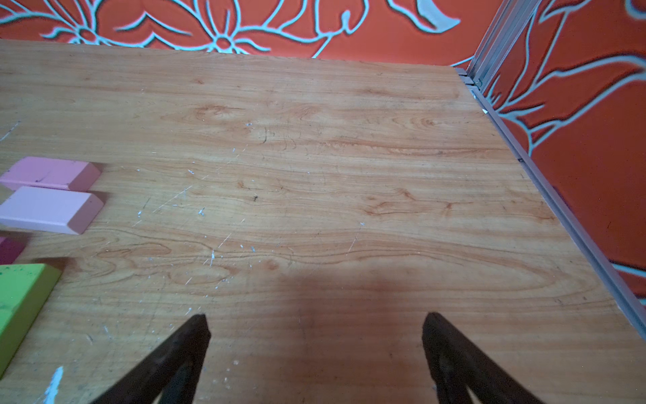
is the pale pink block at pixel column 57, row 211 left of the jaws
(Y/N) Y
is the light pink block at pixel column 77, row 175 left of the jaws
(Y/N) Y
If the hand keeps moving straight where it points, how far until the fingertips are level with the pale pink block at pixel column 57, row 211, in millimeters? 92 mm
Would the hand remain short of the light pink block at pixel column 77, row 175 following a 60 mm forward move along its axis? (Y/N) Y
